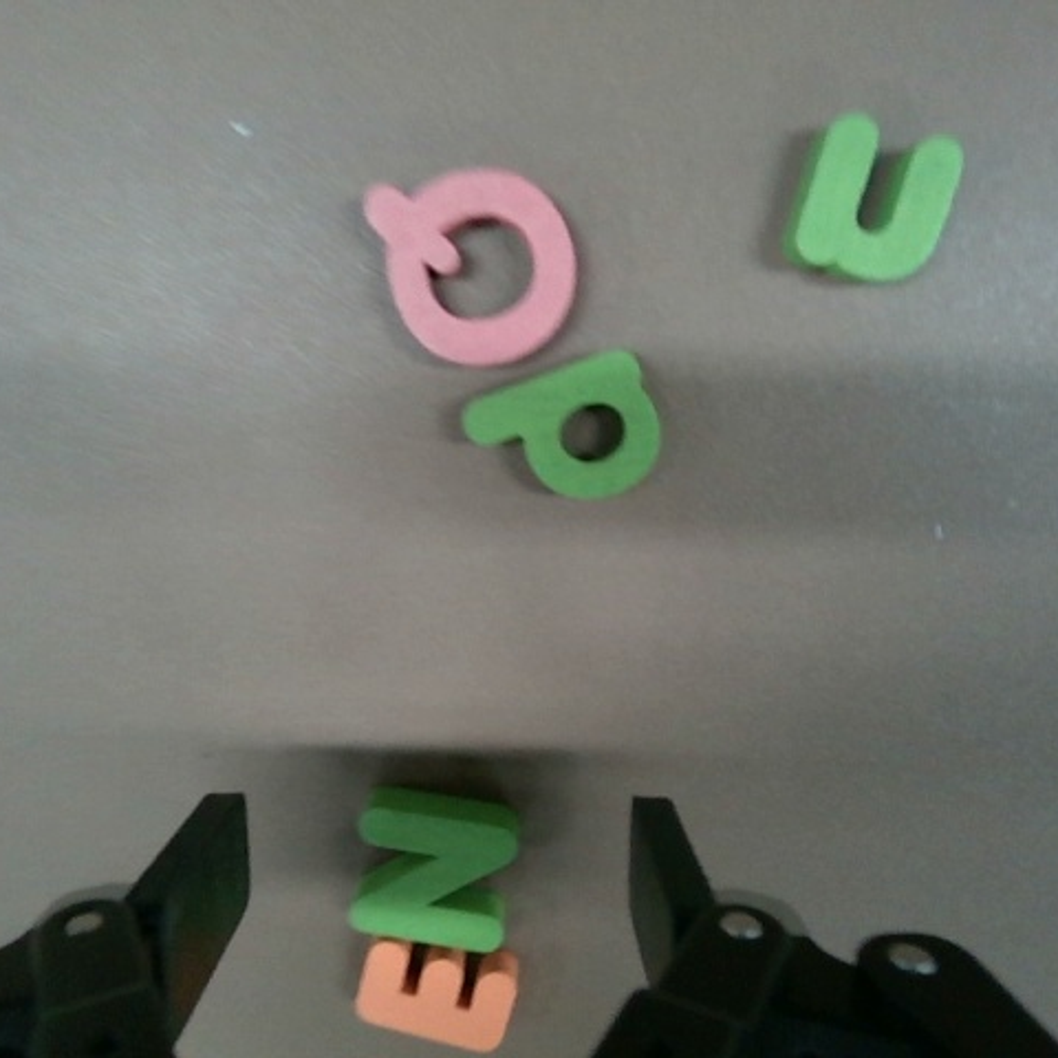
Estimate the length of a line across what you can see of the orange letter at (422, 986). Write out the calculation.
Physical span ≈ 3.2 cm
Edges: (363, 975), (512, 1005)
Apparent span = √((512 − 363)² + (1005 − 975)²) = 152 px
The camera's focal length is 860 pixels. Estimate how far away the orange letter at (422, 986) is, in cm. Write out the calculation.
Distance from the camera = focal length × physical span / apparent span = 860 × 3.2 / 152 = 18.1 cm
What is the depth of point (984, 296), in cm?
15.0
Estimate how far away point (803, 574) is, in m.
0.162
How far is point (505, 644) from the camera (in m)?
0.168
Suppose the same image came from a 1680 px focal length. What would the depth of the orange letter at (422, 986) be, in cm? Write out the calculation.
Distance from the camera = focal length × physical span / apparent span = 1680 × 3.2 / 152 = 35.4 cm
